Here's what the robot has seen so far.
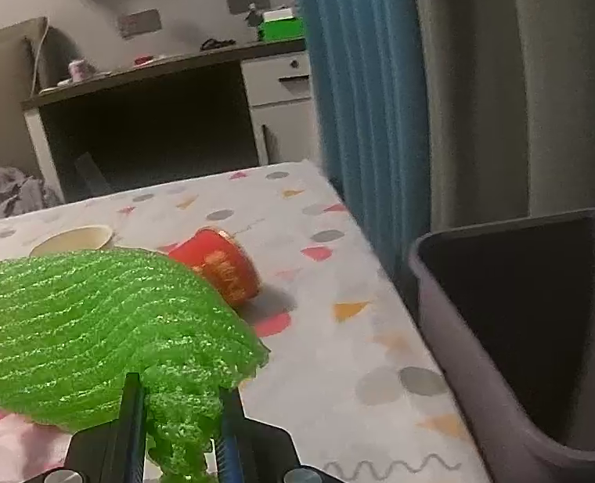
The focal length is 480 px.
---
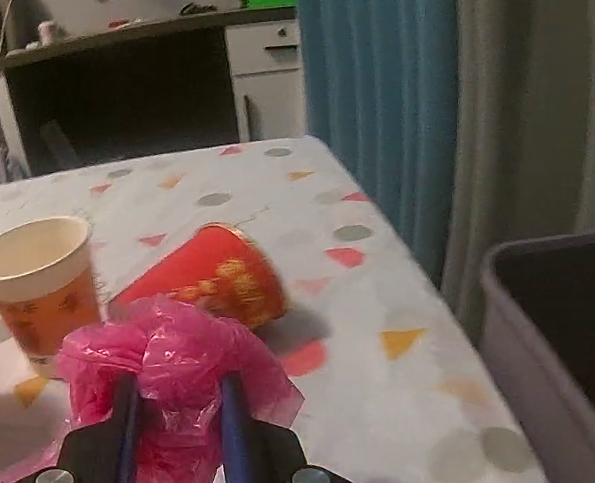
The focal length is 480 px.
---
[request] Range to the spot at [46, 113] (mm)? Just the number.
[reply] 1483
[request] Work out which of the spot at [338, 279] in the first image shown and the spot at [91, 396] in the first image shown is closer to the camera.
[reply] spot at [91, 396] in the first image shown
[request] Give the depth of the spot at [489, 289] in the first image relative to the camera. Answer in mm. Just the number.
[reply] 388
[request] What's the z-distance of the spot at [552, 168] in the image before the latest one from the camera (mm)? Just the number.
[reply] 422
